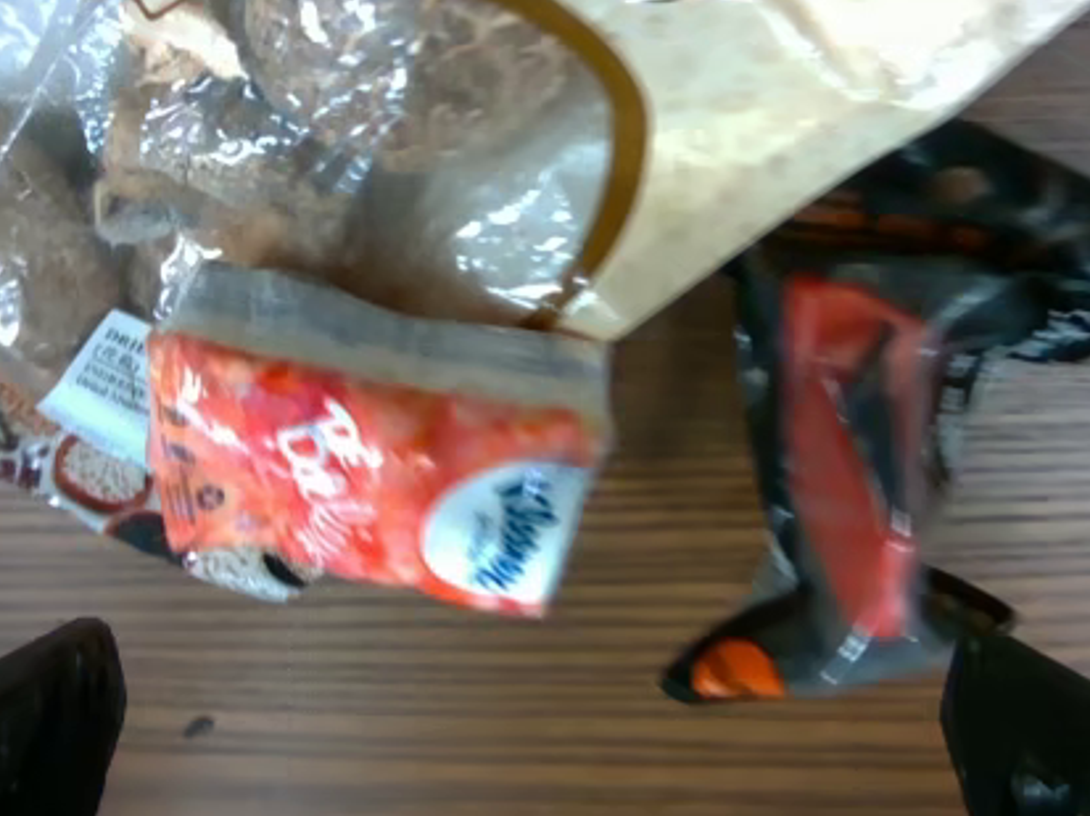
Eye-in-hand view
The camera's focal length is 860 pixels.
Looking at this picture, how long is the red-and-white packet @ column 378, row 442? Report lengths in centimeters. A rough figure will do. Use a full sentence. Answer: The maximum extent of the red-and-white packet @ column 378, row 442 is roughly 7 cm.
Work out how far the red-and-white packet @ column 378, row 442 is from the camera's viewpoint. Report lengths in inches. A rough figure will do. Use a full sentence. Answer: From the viewpoint of this photo, the red-and-white packet @ column 378, row 442 is 5 in away.
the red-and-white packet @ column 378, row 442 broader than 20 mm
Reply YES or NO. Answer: YES
